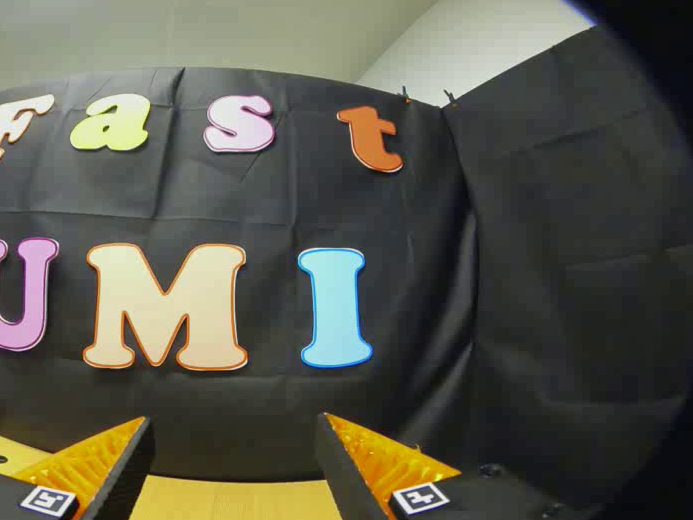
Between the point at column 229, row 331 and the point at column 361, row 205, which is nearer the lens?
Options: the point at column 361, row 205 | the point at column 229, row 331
the point at column 229, row 331
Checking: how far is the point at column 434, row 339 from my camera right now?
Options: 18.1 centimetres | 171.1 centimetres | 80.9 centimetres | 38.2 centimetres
80.9 centimetres
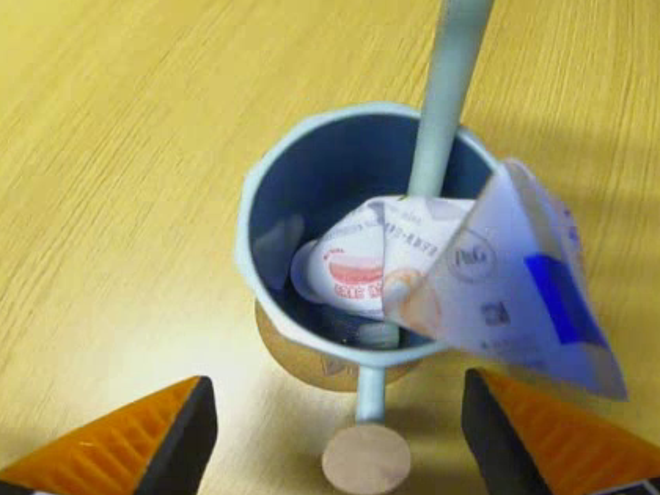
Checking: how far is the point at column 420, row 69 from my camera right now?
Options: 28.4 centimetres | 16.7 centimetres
28.4 centimetres
